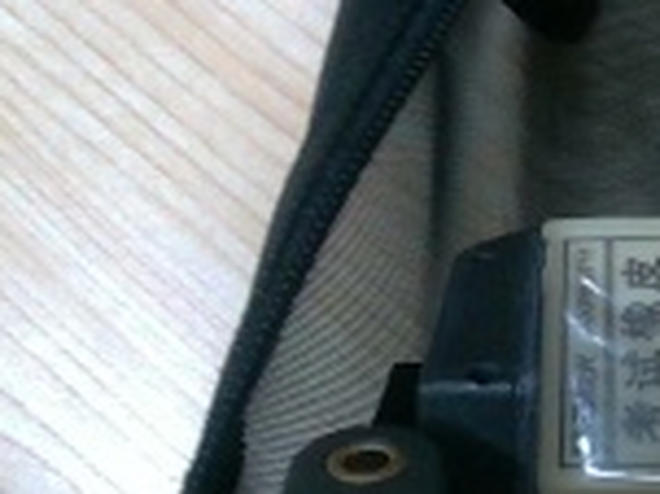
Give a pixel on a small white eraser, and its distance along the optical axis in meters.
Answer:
(644, 413), 0.091 meters

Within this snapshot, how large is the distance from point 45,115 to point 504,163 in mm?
87

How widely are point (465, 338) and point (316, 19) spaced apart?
0.366ft

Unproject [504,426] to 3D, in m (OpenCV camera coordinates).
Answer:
(0.014, 0.014, 0.075)

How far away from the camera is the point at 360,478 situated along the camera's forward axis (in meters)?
0.072

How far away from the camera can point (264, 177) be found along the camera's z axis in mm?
176

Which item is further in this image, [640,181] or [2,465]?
[2,465]

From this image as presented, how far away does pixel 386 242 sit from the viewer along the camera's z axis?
6.31 inches

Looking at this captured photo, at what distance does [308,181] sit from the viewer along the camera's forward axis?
89 mm

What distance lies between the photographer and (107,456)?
170 mm

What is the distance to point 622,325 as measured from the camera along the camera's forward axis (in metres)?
0.099

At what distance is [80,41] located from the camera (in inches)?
7.72

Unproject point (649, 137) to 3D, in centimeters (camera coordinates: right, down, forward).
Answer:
(5.4, -1.9, 15.6)

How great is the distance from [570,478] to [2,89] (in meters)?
0.146

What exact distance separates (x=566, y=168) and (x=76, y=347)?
0.090 metres

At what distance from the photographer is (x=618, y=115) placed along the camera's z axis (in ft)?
0.520
